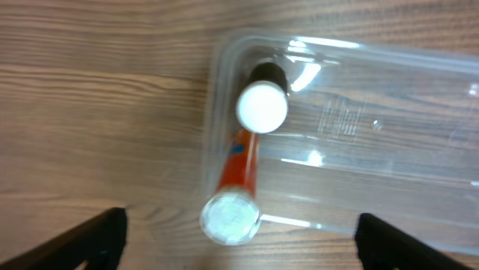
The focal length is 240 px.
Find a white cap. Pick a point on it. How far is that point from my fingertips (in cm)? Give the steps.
Where the fingertips would meet: at (238, 222), depth: about 9.5 cm
White cap: at (262, 105), depth: about 14.3 cm
Ahead = object depth - fingertip depth = 14.3 - 9.5 = 4.8 cm
Right of the fingertips: about 1.4 cm
Down from the fingertips: about -5.2 cm
Straight-line distance = sqrt(ahead^2 + right^2 + down^2) = sqrt(4.8^2 + 1.4^2 + (-5.2)^2) = 7.2 cm
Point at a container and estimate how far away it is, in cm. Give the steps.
Location: (370, 151)
Edge pixels: (336, 231), (359, 43)
Apparent span = sqrt((359 - 336)^2 + (231 - 43)^2) = 189 px
Real span: about 21.5 cm
Distance from the camera = focal length * real span / apparent span = 240 * 21.5 / 189 = 27.3 cm
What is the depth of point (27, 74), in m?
0.268
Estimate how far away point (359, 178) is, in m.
0.274
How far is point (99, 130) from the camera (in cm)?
28.1
